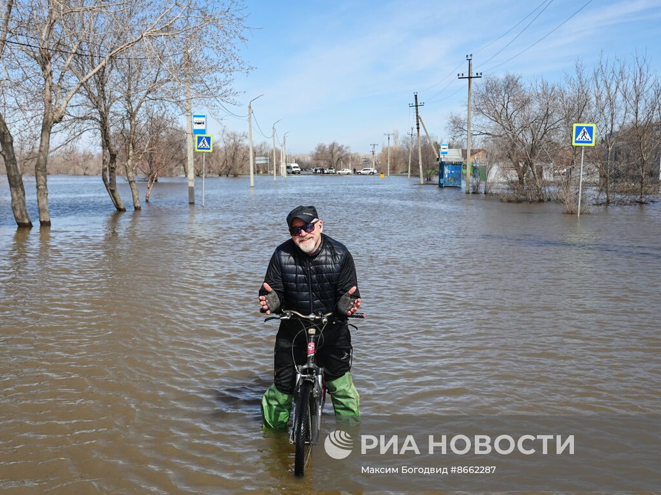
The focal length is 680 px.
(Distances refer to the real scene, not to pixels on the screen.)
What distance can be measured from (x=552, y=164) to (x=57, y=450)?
3512 cm

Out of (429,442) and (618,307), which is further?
(618,307)

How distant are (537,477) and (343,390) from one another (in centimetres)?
143

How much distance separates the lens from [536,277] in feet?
41.2

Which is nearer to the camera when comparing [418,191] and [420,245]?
[420,245]

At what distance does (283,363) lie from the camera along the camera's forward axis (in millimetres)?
4790

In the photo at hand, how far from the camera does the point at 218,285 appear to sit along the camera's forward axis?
38.5 ft

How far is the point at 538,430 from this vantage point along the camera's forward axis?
5326 mm

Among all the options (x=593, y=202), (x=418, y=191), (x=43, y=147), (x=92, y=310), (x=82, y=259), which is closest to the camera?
(x=92, y=310)

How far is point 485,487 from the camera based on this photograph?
175 inches

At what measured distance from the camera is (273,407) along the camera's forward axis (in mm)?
5052

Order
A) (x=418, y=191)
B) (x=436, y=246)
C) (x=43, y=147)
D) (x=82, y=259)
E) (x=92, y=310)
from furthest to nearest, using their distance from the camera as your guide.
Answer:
(x=418, y=191)
(x=43, y=147)
(x=436, y=246)
(x=82, y=259)
(x=92, y=310)

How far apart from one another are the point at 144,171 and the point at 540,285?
32.4 m

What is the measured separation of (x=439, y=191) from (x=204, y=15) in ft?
117

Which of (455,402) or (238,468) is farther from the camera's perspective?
(455,402)

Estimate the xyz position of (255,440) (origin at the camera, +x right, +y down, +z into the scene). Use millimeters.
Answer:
(-566, 1459, 5122)

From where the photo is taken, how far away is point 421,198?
145 ft

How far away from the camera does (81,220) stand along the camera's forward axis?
25.3 m

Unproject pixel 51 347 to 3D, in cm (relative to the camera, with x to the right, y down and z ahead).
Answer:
(-317, 113, 765)

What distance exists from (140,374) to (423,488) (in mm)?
3400

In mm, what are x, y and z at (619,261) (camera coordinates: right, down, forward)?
(6129, 292, 14675)

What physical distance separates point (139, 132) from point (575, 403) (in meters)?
30.0

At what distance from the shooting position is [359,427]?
537 centimetres
